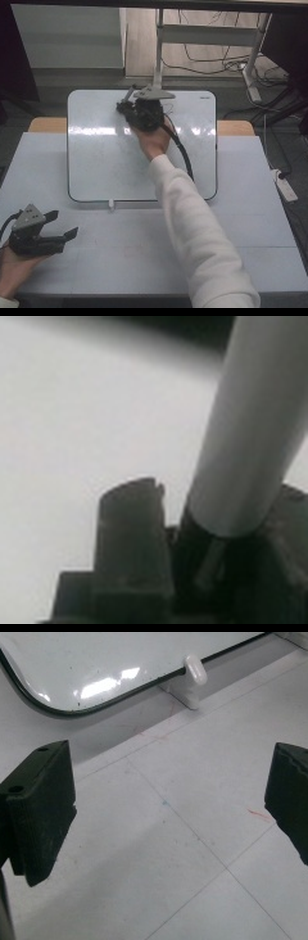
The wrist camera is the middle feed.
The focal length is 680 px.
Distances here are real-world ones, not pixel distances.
How far would I have to move to get from the spot at pixel (35, 320) to the spot at pixel (135, 423) in a straight line? No need to be exact.
Roughly 2 in in a straight line.

Has the spot at pixel (297, 560) got more than 2 in of space between it and the camera? Yes or no?
Yes

Quick one: depth of the spot at pixel (35, 320)? No need to be exact.
Looks like 7 in.

